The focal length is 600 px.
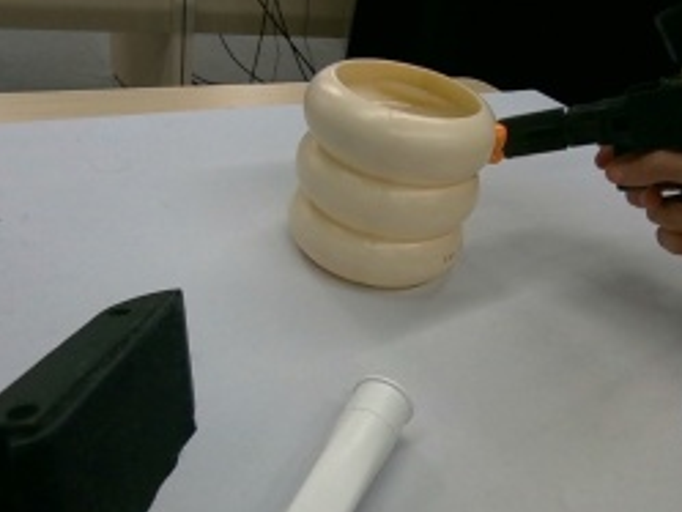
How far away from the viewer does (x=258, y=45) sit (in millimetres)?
2258

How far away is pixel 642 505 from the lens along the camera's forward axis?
0.787ft

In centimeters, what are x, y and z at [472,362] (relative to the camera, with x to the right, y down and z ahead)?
(6.7, 5.4, 29.6)

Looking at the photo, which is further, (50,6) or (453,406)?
(50,6)

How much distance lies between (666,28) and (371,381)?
237 millimetres

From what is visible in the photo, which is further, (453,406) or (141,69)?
(141,69)

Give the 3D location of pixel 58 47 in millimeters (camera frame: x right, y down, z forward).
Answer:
(-1092, -811, 2442)

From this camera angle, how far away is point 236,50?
2435 mm

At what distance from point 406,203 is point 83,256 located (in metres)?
0.165

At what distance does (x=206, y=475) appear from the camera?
221mm

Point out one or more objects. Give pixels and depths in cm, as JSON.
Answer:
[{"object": "white tube", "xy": [335, 505], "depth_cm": 19.7}]

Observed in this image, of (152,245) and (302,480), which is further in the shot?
(152,245)

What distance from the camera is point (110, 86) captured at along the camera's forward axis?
2231 mm

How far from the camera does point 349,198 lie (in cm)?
29.8

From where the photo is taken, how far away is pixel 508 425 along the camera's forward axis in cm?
26.5

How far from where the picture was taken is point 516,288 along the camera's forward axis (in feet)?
1.181

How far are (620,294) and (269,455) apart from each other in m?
0.261

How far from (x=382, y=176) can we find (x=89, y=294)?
0.489ft
